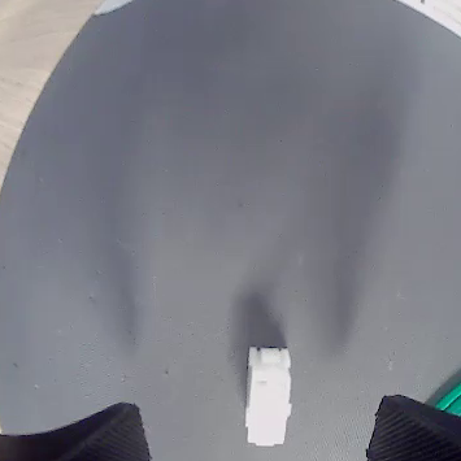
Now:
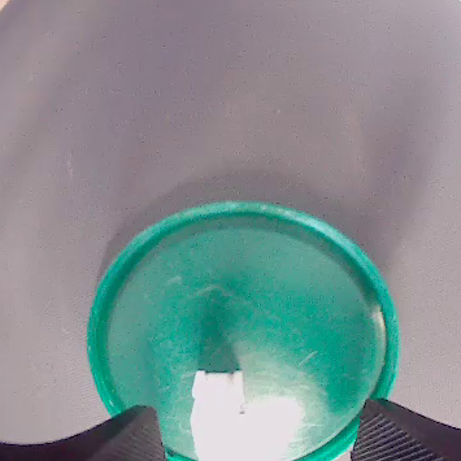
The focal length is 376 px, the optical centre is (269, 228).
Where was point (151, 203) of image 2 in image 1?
[449, 377]
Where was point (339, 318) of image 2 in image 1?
out of view
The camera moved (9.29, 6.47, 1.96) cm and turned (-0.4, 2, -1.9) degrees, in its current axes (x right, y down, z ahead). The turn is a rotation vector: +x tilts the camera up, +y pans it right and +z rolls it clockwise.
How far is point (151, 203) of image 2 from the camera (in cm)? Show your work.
Match in image 1: (449, 377)
Lens distortion: too large to triangulate
Estimated depth ≈ 9.3 cm
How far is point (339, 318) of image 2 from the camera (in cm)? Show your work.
Match in image 1: out of view, so can't triangulate
Estimated depth ≈ 9.2 cm
